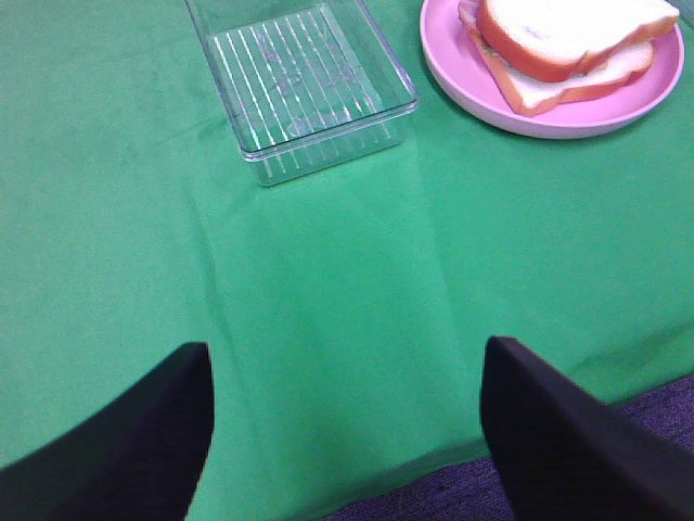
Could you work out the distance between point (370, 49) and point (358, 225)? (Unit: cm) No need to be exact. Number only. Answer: 16
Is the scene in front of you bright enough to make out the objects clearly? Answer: Yes, the scene is well lit and the objects are easy to make out.
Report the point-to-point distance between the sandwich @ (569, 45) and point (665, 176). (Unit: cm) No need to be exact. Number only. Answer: 12
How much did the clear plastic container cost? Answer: I can't tell what the container cost from the photo.
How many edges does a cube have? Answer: A cube has twelve edges.
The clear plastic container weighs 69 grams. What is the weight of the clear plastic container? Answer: 69 grams
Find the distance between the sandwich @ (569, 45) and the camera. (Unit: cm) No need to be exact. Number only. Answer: 41
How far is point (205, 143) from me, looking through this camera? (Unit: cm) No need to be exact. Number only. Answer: 43
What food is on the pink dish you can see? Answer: Bread
